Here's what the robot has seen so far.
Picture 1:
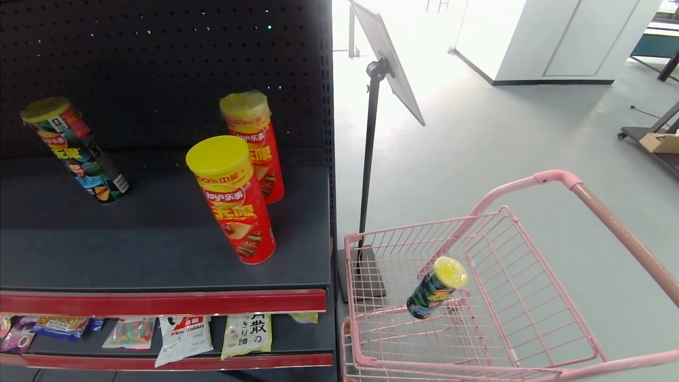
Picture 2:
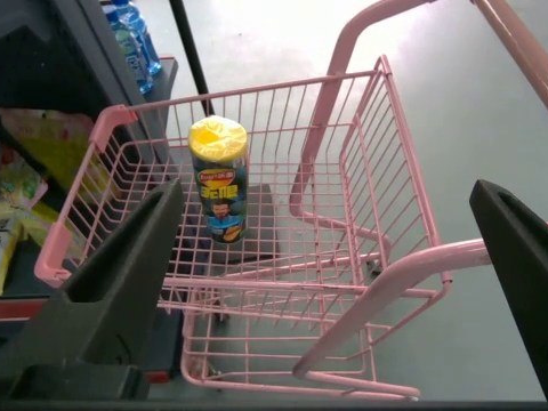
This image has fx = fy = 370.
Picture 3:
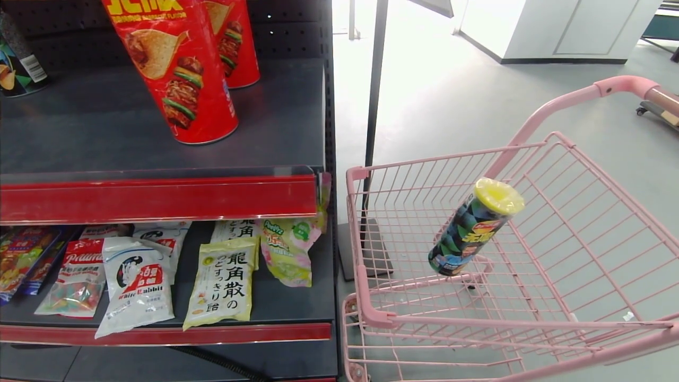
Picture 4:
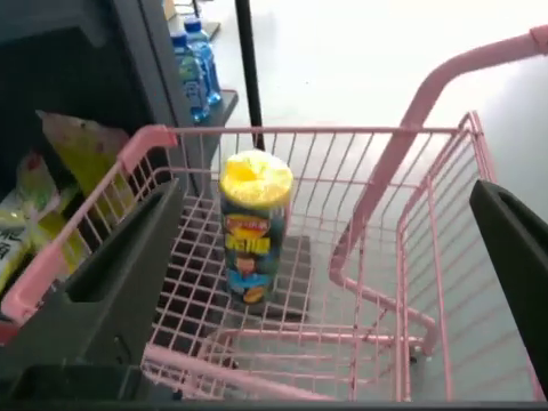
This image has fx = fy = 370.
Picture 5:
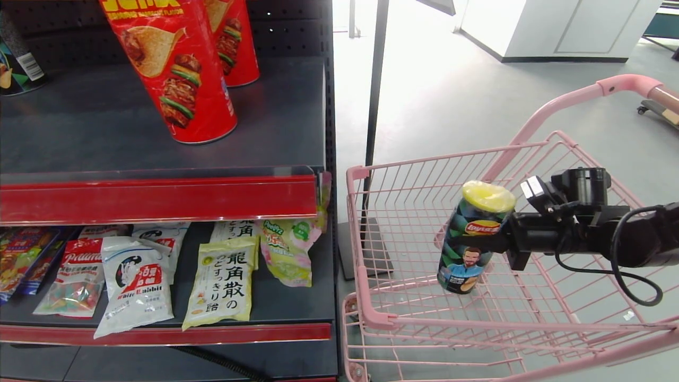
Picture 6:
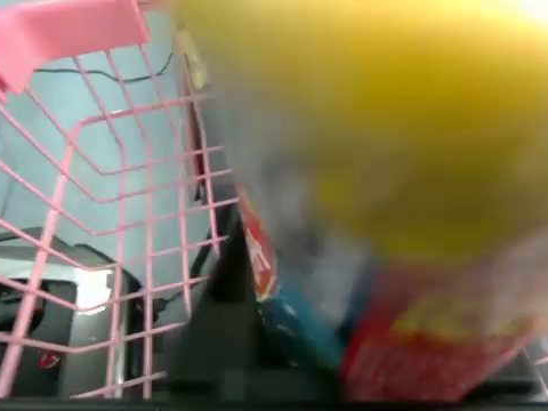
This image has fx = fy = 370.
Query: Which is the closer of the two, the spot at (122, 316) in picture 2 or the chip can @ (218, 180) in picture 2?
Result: The spot at (122, 316) in picture 2.
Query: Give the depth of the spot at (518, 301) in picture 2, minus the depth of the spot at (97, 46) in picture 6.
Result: -134 millimeters.
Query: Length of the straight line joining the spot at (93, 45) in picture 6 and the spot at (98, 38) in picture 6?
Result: 6 millimeters.
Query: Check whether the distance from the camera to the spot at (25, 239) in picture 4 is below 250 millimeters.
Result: No.
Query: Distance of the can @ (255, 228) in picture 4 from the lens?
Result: 364 millimeters.
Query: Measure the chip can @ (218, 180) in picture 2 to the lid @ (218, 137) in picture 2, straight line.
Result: 57 millimeters.
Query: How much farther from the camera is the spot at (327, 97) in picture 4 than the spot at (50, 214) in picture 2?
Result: 1352 millimeters.
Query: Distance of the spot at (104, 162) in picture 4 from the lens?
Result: 593 millimeters.
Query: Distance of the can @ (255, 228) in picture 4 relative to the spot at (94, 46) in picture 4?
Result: 357 millimeters.
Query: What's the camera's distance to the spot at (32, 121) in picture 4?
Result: 650 millimeters.
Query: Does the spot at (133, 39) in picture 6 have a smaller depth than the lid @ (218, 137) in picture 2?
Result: Yes.
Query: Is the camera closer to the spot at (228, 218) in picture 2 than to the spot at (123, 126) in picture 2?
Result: Yes.
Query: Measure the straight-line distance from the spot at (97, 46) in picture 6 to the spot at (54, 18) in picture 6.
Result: 24 millimeters.
